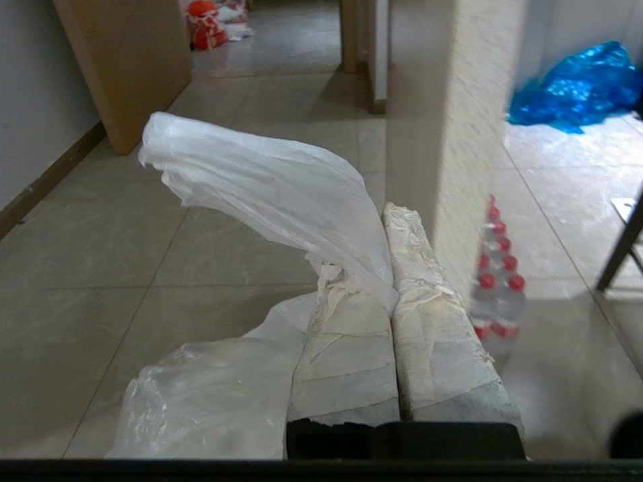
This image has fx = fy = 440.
**check: width of the trash bag at (590, 89) < 0.76 feet?
Options: No | Yes**
No

**the depth at the trash bag at (590, 89)?
Options: 3.1 feet | 6.3 feet | 1.5 feet | 12.9 feet**
6.3 feet

**The trash bag at (590, 89) — how long is it?
Options: 1.9 feet | 2.8 feet | 1.3 feet**
1.9 feet

